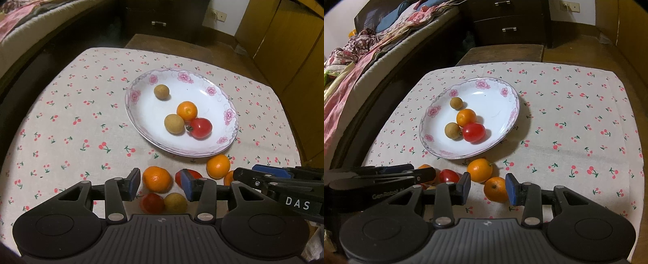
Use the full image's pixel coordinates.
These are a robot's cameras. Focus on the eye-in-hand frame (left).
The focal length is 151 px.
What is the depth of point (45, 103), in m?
0.221
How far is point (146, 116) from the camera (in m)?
0.234
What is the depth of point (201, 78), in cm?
27.6
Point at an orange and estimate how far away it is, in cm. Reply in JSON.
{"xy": [157, 179], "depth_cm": 16.5}
